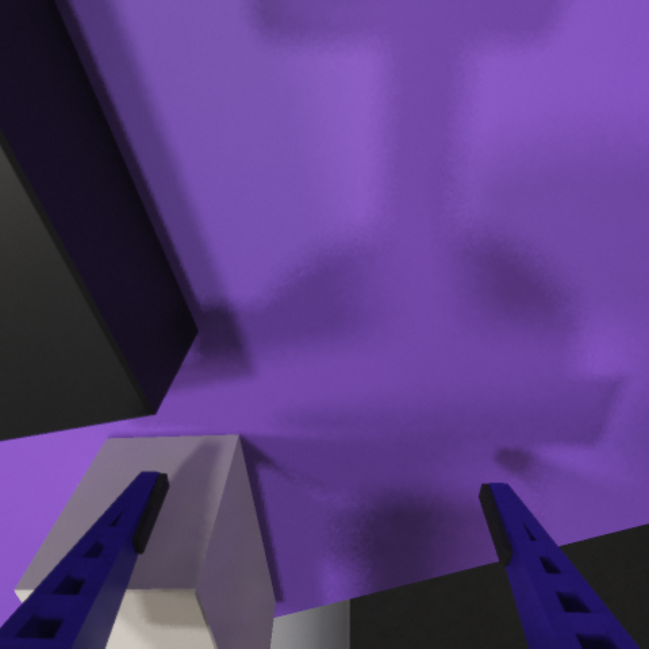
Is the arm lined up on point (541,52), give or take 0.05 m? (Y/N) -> N.
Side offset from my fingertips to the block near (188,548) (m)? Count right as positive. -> -0.029
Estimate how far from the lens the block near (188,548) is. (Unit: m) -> 0.103
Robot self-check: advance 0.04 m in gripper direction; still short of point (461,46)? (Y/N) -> N.
